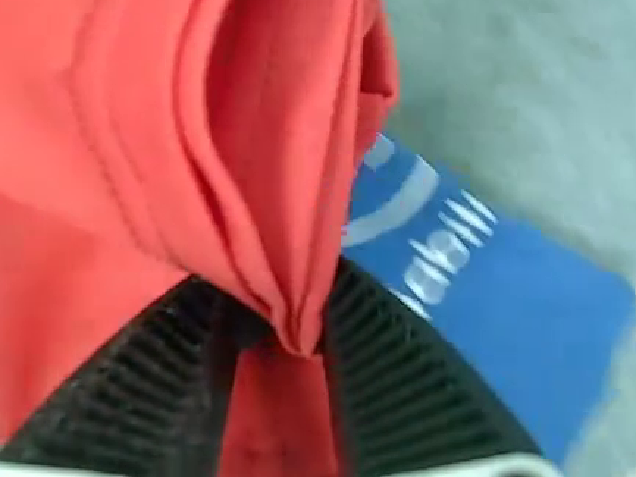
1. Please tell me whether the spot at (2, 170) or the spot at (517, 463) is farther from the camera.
spot at (2, 170)
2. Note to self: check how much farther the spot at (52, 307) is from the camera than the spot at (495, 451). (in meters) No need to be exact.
0.09
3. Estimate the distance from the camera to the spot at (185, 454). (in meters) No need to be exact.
0.09
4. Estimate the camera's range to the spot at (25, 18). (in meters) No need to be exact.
0.16
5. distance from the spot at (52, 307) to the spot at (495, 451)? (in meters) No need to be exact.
0.13
